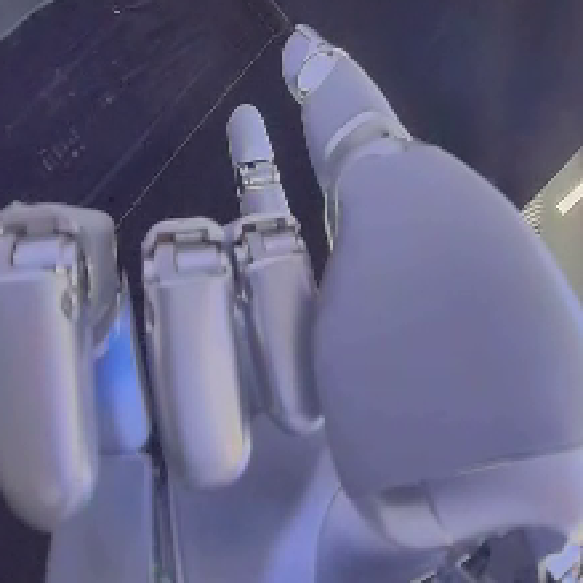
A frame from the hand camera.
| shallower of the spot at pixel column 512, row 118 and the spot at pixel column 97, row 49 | The spot at pixel column 97, row 49. |
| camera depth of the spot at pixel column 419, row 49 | 92.6 centimetres. |
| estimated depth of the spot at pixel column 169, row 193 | 78.3 centimetres. |
